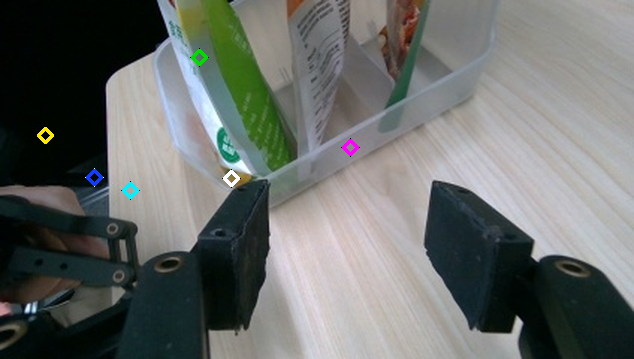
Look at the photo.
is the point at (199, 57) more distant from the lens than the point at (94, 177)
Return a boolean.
False
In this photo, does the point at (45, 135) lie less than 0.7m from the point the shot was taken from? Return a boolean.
False
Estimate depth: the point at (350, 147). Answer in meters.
Approx. 0.240m
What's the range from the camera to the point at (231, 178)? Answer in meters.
Approx. 0.234m
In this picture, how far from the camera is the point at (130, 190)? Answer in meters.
Approx. 0.321m
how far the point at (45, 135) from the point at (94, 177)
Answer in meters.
Approx. 0.269m
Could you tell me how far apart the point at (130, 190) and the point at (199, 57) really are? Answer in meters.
Approx. 0.218m
